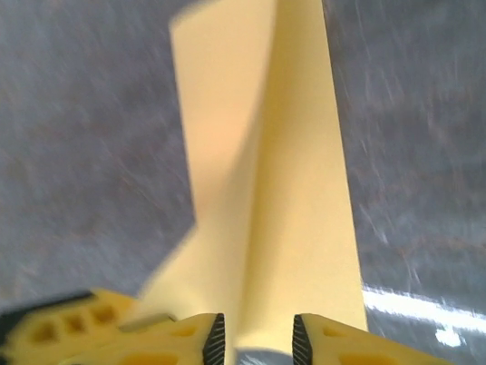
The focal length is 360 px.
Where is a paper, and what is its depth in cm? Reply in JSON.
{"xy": [267, 256], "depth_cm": 19.1}
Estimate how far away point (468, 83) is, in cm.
11.9
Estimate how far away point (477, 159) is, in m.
0.12
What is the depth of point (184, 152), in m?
0.22
